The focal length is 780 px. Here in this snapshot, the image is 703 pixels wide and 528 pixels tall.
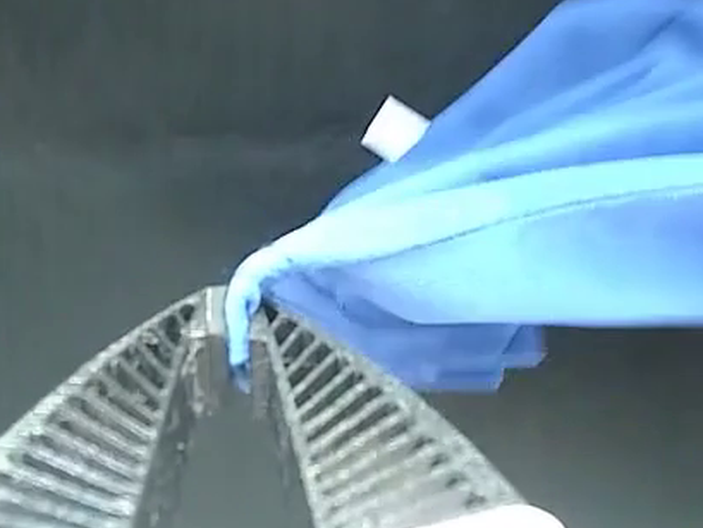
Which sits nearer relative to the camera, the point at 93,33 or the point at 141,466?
the point at 141,466

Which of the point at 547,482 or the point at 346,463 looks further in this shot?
the point at 547,482

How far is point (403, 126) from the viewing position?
11.44 inches

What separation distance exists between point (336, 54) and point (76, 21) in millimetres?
108

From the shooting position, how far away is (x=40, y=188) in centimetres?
31.0

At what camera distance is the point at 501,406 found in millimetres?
293

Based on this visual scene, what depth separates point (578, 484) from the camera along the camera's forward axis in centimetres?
29.2

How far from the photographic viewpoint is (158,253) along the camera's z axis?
0.306 metres

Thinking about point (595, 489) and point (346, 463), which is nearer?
point (346, 463)

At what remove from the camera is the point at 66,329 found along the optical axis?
0.310m

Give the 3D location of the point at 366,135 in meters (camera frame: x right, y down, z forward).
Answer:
(0.006, -0.049, 0.294)

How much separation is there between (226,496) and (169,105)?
154mm

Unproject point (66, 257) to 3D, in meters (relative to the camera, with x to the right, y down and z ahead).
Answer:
(-0.115, -0.003, 0.309)

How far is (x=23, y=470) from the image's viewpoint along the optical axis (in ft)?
0.295

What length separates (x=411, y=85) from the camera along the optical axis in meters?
0.294

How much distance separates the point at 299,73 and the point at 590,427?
16.8cm

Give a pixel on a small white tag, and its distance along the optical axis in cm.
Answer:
[392, 126], 29.1 cm

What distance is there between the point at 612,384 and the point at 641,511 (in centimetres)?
4.5
